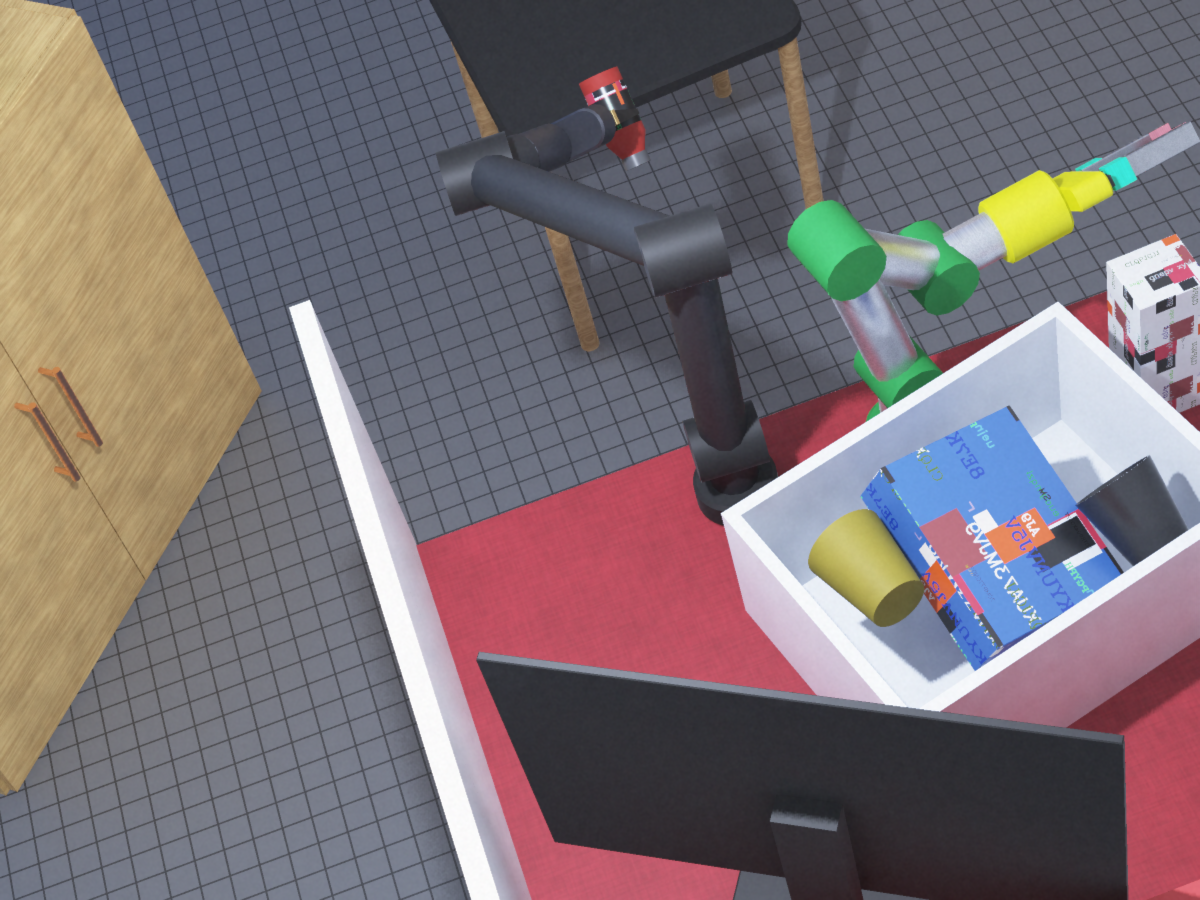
**Question:** How far off is the cup at (866, 568) from whoever took this picture? Measure in cm. Round it.
**Answer:** Approx. 218 centimeters.

**Question:** Which is nearer to us in this shot, the bottle at (618, 99) or the box at (990, 534)?
**Answer:** The box.

**Question:** How far apart, point to point, are the bottle at (618, 99) and the cup at (866, 568)? Measure in cm. Round it.
**Answer:** Approx. 66 centimeters.

**Question:** Compute the norm of the vector from the surface at (670, 800) to the box at (990, 534). Measure in cm. Round it.
**Answer:** Approx. 42 centimeters.

**Question:** How far does the camera sit from the surface at (1161, 377)? Measure in cm. Round it.
**Answer:** Approx. 237 centimeters.

